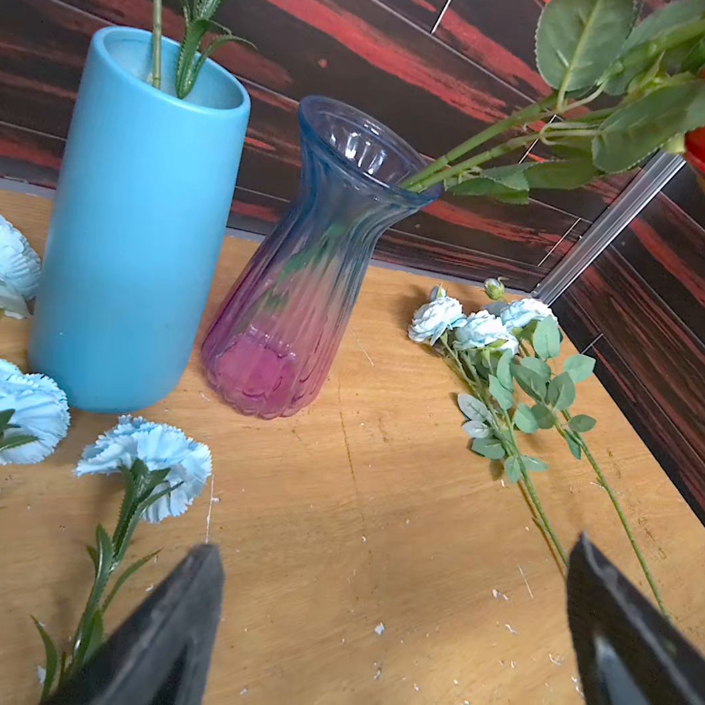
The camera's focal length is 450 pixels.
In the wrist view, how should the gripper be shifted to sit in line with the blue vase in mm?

120 left, then 26 up

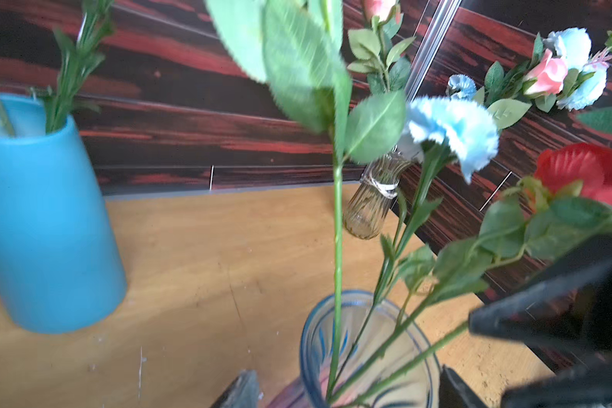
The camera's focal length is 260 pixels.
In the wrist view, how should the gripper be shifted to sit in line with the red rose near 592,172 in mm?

173 right, then 43 up

